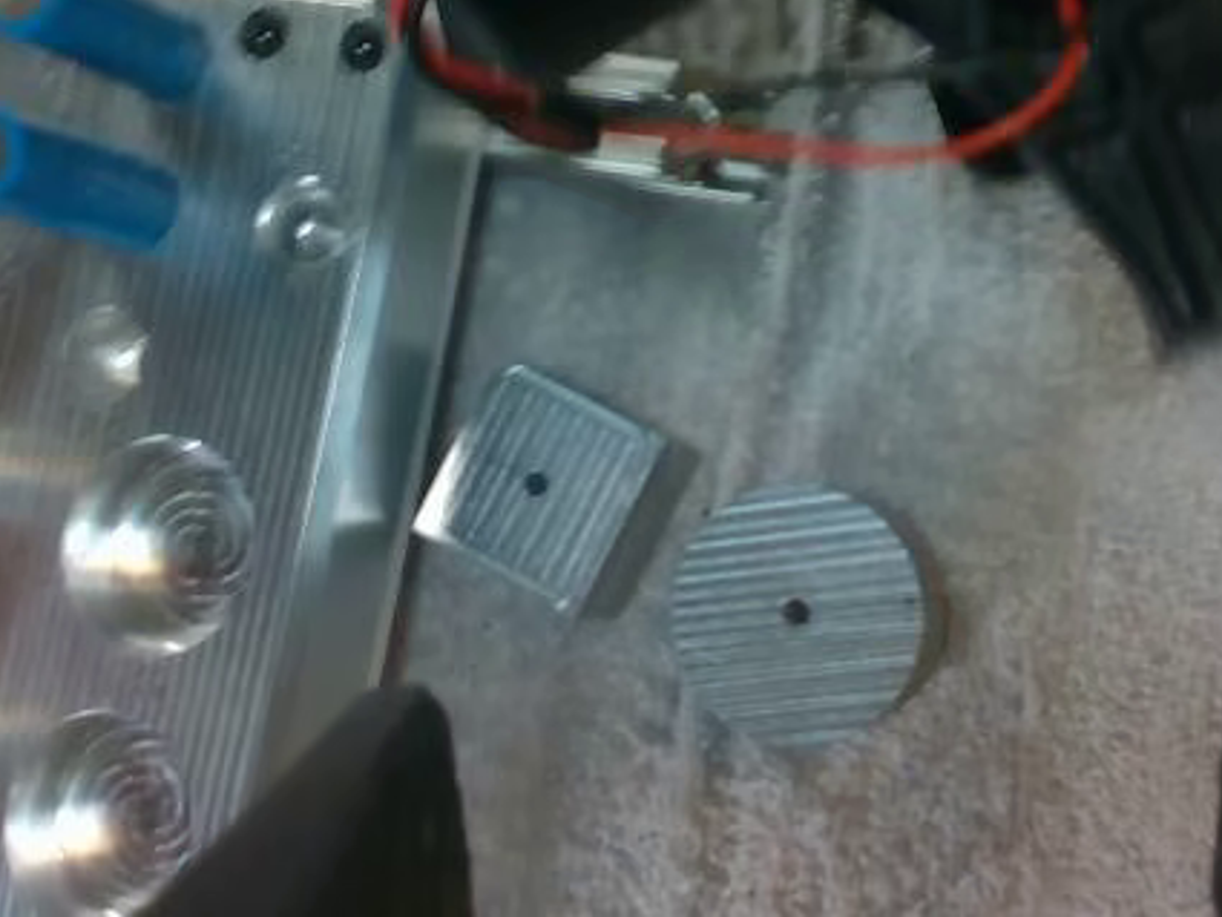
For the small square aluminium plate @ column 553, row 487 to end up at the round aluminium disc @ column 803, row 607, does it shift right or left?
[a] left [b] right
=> [b] right
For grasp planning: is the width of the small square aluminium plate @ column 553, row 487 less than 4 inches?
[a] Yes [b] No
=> [a] Yes
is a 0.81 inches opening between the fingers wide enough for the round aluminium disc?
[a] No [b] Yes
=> [a] No
